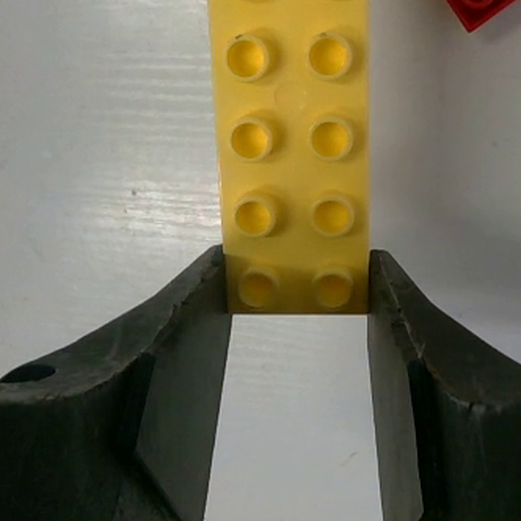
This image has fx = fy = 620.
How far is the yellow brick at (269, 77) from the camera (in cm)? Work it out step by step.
Physical size: about 3.0 cm
Edge pixels: (213, 80), (365, 74)
Size in pixels = sqrt((365 - 213)^2 + (80 - 74)^2) = 152 px
Distance = focal length * physical size / size in pixels = 620 * 3.0 / 152 = 12.2 cm
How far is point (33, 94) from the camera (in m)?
0.207
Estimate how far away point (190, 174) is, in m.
0.202
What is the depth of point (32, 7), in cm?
20.1
